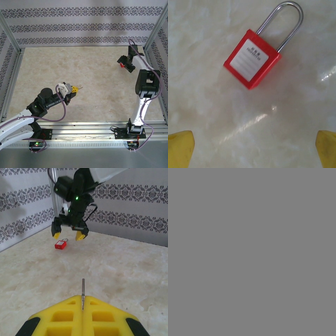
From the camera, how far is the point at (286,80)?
14.2 centimeters.
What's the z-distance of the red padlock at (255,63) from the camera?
12.9 centimeters.
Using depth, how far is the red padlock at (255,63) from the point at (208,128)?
11.0 centimeters.
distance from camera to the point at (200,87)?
17.6 centimeters.
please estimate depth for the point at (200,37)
16.8 centimeters.
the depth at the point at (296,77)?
13.9 centimeters.
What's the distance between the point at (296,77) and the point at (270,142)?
7.8 centimeters.
